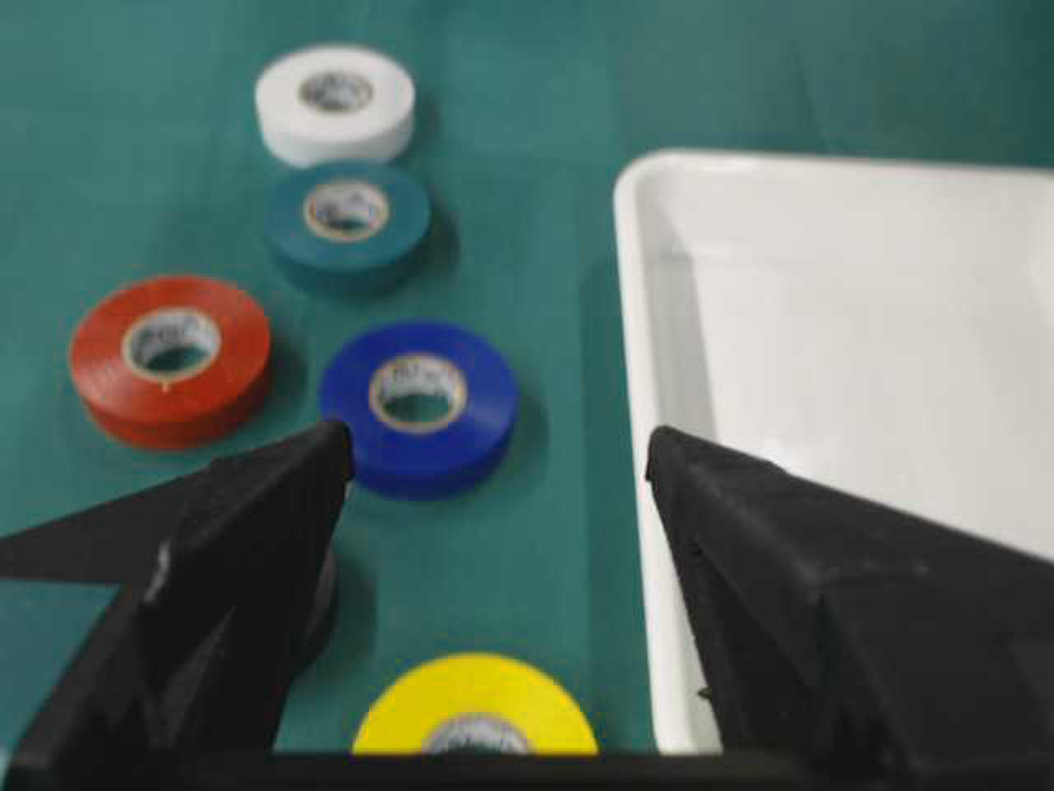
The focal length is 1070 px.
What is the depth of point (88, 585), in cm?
8.9
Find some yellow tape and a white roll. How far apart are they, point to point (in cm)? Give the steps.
Yellow tape: pixel (463, 701), depth ≈ 32.9 cm
White roll: pixel (331, 102), depth ≈ 52.5 cm
Offset across the image ≈ 25.2 cm
Depth offset = 52.5 - 32.9 = 19.6 cm
Total distance = √(offset across the image² + depth offset²) = √(25.2² + 19.6²) = 31.9 cm
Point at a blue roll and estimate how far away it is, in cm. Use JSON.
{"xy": [422, 460], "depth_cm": 38.5}
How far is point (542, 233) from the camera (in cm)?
49.1
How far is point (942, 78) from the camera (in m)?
0.596
